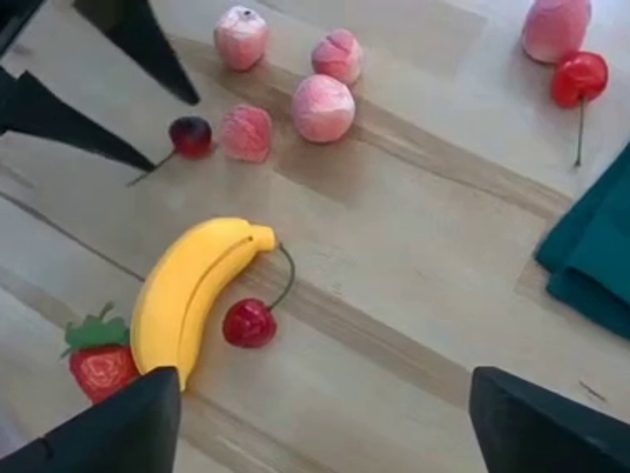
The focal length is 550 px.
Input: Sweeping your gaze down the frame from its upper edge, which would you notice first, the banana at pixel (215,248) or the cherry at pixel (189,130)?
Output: the cherry
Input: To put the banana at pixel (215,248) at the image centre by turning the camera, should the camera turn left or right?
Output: left
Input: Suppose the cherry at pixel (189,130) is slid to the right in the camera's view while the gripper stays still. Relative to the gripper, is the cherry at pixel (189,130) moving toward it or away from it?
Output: toward it
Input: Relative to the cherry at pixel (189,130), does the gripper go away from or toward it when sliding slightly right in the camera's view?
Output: away from
